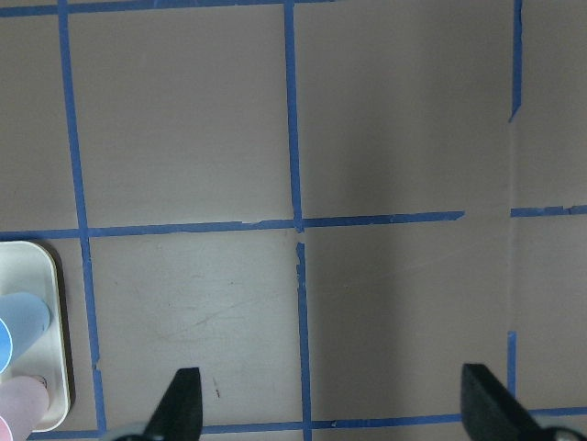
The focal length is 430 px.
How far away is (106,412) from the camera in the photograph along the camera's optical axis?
1.628ft

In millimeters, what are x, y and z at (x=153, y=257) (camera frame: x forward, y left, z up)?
(478, 160, -40)

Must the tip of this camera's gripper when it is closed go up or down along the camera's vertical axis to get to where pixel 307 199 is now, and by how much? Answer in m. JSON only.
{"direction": "up", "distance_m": 0.082}

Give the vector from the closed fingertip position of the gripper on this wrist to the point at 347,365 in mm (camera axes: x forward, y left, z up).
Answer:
(333, -47, -108)

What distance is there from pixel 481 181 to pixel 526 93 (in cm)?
10.6

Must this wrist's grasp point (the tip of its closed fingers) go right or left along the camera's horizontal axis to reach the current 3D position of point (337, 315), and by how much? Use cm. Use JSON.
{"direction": "right", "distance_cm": 3.5}

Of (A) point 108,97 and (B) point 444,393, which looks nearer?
(A) point 108,97

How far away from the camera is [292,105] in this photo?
0.461m

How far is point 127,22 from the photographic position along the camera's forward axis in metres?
0.450

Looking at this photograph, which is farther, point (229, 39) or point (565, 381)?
point (565, 381)

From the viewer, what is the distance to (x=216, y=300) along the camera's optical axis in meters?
0.483

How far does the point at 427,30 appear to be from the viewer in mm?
454

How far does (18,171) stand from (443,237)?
476 millimetres

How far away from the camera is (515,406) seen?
11.6cm

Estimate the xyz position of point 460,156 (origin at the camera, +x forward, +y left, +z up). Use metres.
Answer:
(0.469, -0.181, 0.072)

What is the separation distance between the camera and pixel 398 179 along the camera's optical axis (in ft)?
1.545

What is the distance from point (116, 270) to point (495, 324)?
0.436 m

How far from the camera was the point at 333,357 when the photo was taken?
492 mm

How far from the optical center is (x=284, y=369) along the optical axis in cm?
49.3

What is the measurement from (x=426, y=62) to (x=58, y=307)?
48.6 centimetres

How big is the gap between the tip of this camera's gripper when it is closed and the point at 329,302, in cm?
32.7

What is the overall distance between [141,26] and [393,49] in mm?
269

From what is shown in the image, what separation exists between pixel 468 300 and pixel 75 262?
0.446 meters

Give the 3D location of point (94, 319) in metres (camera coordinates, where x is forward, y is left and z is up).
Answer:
(0.484, 0.230, -0.110)

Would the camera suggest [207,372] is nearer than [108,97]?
No
